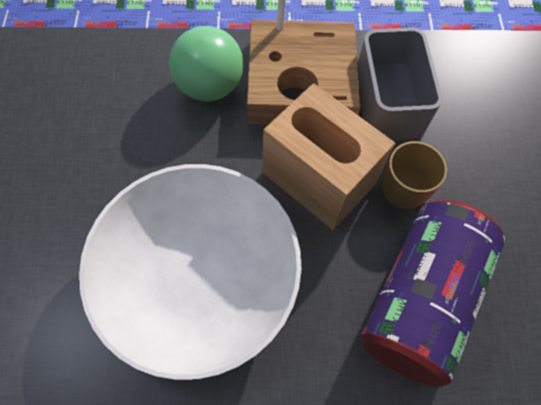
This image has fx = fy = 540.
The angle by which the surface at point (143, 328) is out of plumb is 50 deg.
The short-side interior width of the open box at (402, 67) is 2.0 inches.
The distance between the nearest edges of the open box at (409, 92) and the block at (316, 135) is 1.3 inches.
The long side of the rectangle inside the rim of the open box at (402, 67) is 3.2 inches.
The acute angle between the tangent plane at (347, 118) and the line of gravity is 90 deg.
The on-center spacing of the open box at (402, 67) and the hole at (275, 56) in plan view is 4.4 inches.
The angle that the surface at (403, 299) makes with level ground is 38 deg.
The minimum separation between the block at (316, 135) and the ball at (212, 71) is 2.6 inches.
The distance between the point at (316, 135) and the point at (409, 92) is 4.9 inches.
